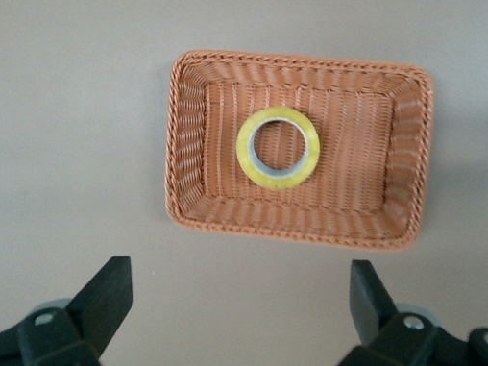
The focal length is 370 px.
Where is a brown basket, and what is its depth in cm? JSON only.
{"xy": [370, 109], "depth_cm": 53.5}
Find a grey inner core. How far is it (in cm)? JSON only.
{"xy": [274, 173], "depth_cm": 52.6}
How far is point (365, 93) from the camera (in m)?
0.533
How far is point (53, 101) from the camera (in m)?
0.589
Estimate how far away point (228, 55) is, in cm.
49.3
